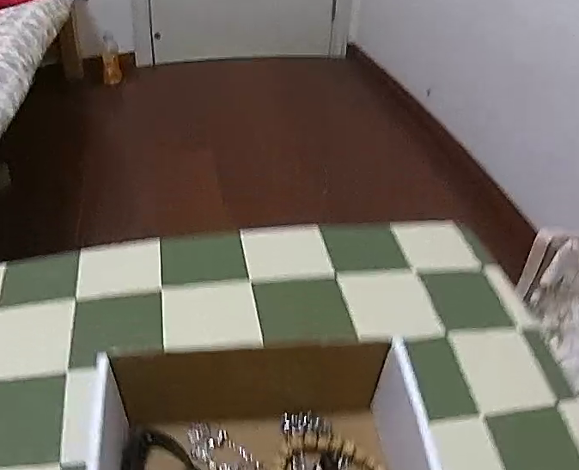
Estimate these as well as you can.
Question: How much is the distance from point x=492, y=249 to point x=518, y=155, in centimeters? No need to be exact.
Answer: 27 cm

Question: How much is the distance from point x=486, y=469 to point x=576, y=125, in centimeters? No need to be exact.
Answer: 102 cm

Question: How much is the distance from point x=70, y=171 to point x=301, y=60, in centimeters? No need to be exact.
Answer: 129 cm

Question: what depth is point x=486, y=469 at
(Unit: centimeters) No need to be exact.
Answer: 32 cm

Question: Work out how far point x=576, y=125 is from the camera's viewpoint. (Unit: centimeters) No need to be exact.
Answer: 108 cm

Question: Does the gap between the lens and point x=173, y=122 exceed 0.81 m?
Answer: Yep

